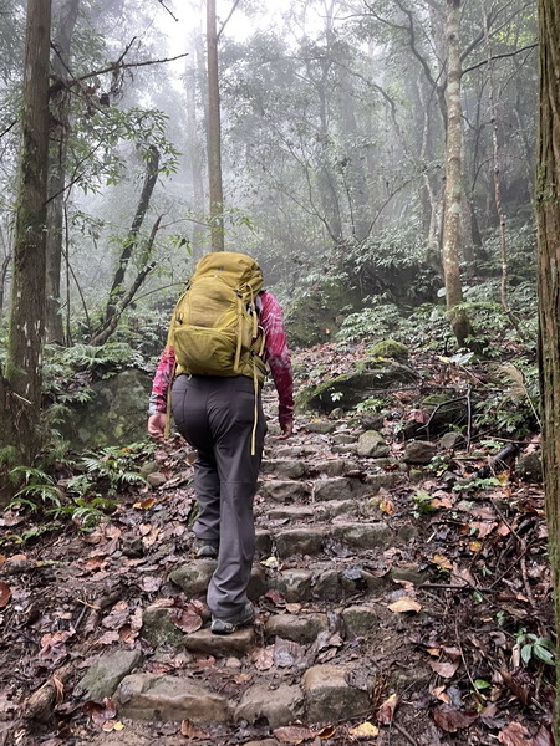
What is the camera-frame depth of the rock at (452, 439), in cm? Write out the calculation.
Edges: (440, 448), (460, 432)
Actual size across the line of sight ≈ 25.9 cm
Size in the image = √((460 − 440)² + (448 − 432)²) = 26 px
Focal length ≈ 490 px
Distance from the camera = focal length × actual size / size in the image = 490 × 25.9 / 26 = 488.1 cm
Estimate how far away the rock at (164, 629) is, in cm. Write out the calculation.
Edges: (153, 605), (154, 648)
Actual size across the line of sight ≈ 27.5 cm
Size in the image = √((154 − 153)² + (648 − 605)²) = 43 px
Distance from the camera = focal length × actual size / size in the image = 490 × 27.5 / 43 = 313.4 cm
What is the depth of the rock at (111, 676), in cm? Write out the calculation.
Edges: (130, 650), (83, 701)
Actual size across the line of sight ≈ 39.3 cm
Size in the image = √((130 − 83)² + (701 − 650)²) = 69 px
Distance from the camera = focal length × actual size / size in the image = 490 × 39.3 / 69 = 279.1 cm
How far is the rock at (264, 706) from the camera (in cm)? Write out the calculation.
Edges: (236, 706), (303, 706)
Actual size across the line of sight ≈ 34.4 cm
Size in the image = 303 − 236 = 67 px
Distance from the camera = focal length × actual size / size in the image = 490 × 34.4 / 67 = 251.6 cm
